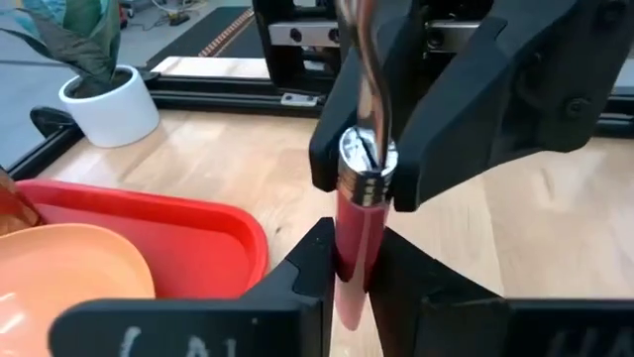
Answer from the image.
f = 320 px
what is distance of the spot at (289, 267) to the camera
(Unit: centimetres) 7.0 cm
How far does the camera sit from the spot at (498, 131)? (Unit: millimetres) 85 mm
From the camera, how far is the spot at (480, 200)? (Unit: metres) 0.316 m
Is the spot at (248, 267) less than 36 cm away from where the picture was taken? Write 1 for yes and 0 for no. 1
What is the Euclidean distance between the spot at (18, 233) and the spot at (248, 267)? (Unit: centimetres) 21.1 cm
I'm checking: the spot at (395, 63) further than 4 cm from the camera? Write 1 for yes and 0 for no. 1
